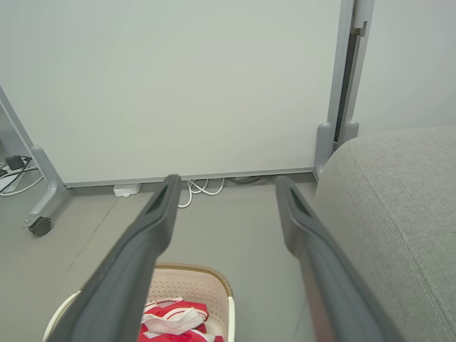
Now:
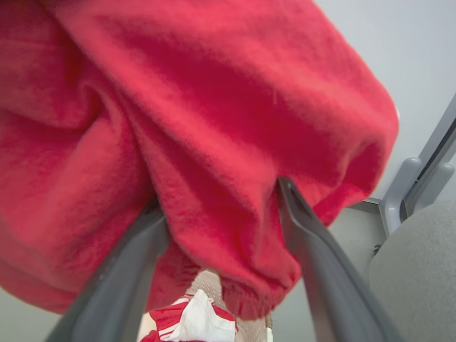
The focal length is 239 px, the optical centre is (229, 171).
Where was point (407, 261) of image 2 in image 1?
[326, 199]
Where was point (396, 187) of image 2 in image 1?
[319, 153]
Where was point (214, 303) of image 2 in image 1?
[182, 299]
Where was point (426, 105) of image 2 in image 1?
[316, 76]
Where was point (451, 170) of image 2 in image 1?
[356, 124]
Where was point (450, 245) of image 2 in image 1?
[347, 172]
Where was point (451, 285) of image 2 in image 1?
[352, 200]
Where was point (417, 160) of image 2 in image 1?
[327, 123]
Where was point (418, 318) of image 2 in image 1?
[340, 238]
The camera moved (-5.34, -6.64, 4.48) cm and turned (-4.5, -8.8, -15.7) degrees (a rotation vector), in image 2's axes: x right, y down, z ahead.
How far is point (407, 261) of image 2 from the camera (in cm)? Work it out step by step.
Match in image 1: (326, 199)
Lens distortion: too large to triangulate
Depth ≈ 35.8 cm
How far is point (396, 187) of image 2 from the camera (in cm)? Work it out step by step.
Match in image 1: (319, 153)
Lens distortion: small
Corrected for the turn = (319, 153) rotated by (4.5, 8.8, 15.7) degrees = (368, 165)
Disparity in x = 368 − 396 = -28 px
Pixels from centre = 368 − 229 = 139 px
Depth = (focal length × move right − pixels from centre × move ahead) / disparity = (239 × (-5.34) − 139 × 4.48) / (-28) = (-1276.26 − 622.72) / (-28) = -1898.98 / (-28) = 67.8 cm
